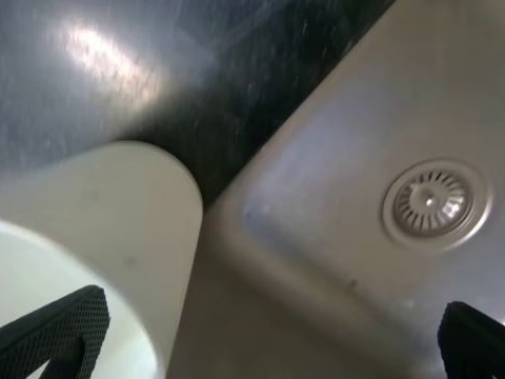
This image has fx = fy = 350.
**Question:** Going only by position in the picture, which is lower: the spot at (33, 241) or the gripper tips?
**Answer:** the gripper tips

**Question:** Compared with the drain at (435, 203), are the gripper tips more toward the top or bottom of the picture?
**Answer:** bottom

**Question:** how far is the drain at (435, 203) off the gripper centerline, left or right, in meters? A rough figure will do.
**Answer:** 0.08 m to the right

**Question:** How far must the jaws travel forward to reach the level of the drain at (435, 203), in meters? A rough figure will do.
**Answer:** 0.08 m

